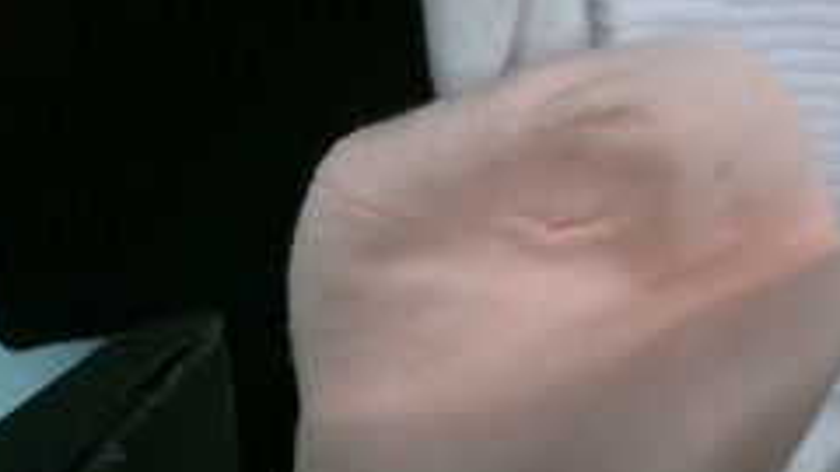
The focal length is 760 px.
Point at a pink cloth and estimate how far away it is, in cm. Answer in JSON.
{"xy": [586, 291], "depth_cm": 11.0}
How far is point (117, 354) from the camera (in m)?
0.08
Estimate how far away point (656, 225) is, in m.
0.10
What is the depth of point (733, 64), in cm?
9.7
